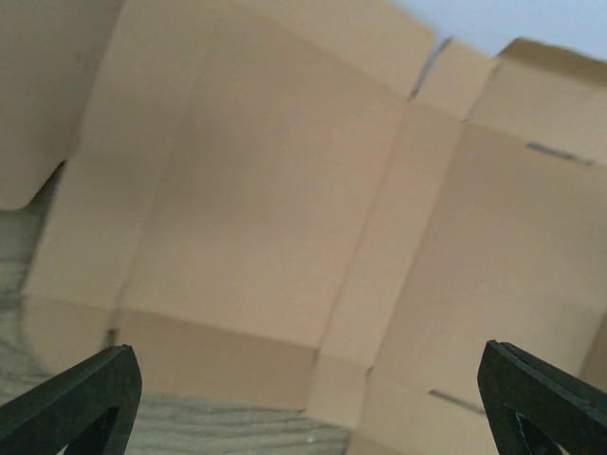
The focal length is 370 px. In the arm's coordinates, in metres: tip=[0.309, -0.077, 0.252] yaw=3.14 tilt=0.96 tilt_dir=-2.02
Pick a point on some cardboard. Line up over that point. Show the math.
Cardboard: at (302, 236)
Spot straight below the gripper: (145, 378)
Error right in the picture ≈ 0.104 m
Error up in the picture ≈ 0.117 m
Picture right, in the arm's axes = (cos(yaw), sin(yaw)) = (cos(3.14), sin(3.14)) = (-1.000, 0.002)
Picture up, in the arm's axes = (-sin(yaw), cos(yaw)) = (-0.002, -1.000)
Move = error right * picture right + error up * picture up = 0.104 * (-1.000, 0.002) + 0.117 * (-0.002, -1.000) = (-0.104, -0.117) m
Target = tip + move = (0.309, -0.077) + (-0.104, -0.117) = (0.205, -0.194) m
Length of the move = sqrt((-0.104)^2 + (-0.117)^2) = 0.157 m
Lined up before the move (within 0.02 m)? 0.157 >= 0.02, so no
